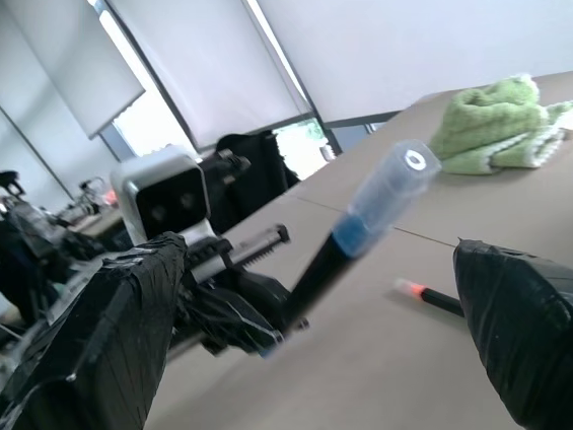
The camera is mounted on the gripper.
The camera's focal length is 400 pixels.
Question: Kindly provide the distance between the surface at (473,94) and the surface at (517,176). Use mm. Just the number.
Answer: 105

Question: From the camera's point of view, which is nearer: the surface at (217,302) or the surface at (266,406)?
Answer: surface at (217,302)

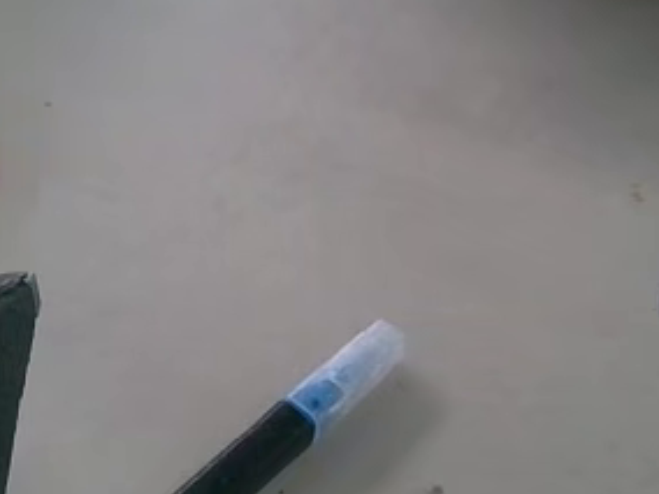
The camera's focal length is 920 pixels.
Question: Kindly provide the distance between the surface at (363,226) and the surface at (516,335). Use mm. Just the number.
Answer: 47

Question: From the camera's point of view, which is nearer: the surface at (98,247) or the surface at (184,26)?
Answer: surface at (98,247)

